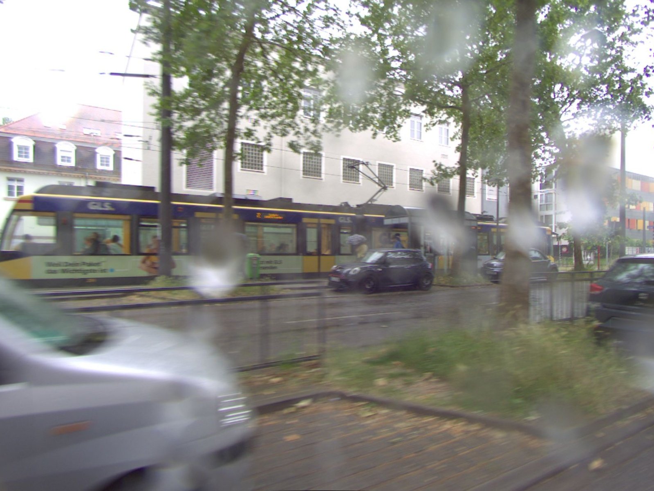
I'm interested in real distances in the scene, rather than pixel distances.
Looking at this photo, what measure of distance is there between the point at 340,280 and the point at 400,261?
2.25m

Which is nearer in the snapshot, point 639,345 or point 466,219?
point 639,345

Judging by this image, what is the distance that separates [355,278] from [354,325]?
324 cm

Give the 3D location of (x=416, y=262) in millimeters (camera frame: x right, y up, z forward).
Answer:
(3077, -548, 13836)

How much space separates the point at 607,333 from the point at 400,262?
318 inches

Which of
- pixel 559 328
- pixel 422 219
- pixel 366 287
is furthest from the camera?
pixel 422 219

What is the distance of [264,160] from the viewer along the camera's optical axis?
934 inches

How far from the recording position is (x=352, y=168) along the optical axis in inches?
1073

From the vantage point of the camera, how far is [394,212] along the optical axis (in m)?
17.1

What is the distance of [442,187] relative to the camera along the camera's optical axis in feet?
105

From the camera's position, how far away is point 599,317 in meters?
5.84

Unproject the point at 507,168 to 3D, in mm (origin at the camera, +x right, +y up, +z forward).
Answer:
(2246, 918, 5024)

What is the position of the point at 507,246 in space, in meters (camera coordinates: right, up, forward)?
(2.22, -0.01, 4.96)

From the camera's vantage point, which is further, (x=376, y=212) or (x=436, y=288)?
(x=376, y=212)

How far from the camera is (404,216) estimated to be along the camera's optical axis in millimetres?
16512

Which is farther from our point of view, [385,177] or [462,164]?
[385,177]

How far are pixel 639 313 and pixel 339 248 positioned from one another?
1234 cm

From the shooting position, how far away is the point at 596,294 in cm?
570

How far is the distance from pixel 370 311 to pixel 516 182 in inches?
189

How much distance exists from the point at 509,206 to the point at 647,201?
245ft

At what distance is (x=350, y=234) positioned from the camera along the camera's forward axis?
1541 cm

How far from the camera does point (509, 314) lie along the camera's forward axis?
4886 millimetres

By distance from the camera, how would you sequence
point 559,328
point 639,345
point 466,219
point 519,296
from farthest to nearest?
point 466,219, point 559,328, point 639,345, point 519,296
